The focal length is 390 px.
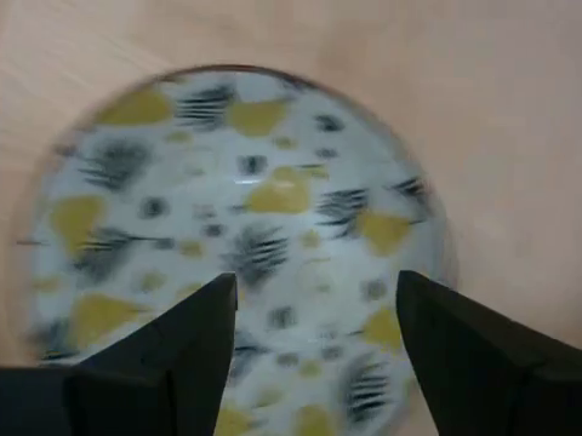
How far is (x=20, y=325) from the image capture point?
16.2 cm

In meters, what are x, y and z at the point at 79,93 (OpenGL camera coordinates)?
(-0.085, 0.050, -0.154)

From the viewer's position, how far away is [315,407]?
16.0cm

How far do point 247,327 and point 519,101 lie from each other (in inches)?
5.44

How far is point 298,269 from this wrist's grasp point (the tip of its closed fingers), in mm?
50

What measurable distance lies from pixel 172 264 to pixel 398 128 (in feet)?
0.345

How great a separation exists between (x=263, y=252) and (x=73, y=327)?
0.085m

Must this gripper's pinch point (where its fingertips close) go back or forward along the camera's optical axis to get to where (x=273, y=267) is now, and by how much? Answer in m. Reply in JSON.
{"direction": "forward", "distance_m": 0.050}

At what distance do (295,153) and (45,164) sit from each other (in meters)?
0.102

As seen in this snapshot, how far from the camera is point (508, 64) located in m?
0.152

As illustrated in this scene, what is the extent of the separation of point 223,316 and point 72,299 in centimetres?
10.6

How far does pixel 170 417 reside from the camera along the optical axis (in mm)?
59

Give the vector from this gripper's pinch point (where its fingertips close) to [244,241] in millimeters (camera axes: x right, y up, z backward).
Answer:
(-25, 10, -49)

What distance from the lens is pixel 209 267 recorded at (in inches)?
6.27

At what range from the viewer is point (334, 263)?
6.26 inches

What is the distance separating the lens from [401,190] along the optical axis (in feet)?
0.512

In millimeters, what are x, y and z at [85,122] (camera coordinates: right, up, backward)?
(-83, 38, -155)

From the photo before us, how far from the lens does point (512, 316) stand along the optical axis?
0.523 feet

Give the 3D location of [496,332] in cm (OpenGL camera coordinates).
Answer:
(3.6, -2.0, -7.0)

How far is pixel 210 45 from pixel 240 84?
19mm

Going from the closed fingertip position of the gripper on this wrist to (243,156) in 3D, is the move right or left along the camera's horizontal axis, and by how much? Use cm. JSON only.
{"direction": "left", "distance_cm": 2.5}

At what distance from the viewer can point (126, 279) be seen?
6.30 inches
